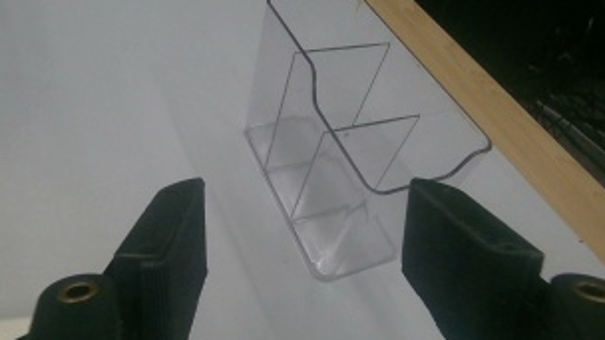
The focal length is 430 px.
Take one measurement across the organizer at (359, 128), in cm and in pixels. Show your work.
Physical size ≈ 11.6 cm
Opposite edges: (269, 185), (412, 56)
Size in the image = √((412 − 269)² + (185 − 56)²) = 193 px
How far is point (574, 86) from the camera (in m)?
1.729
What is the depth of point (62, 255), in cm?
23.0
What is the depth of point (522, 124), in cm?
41.0
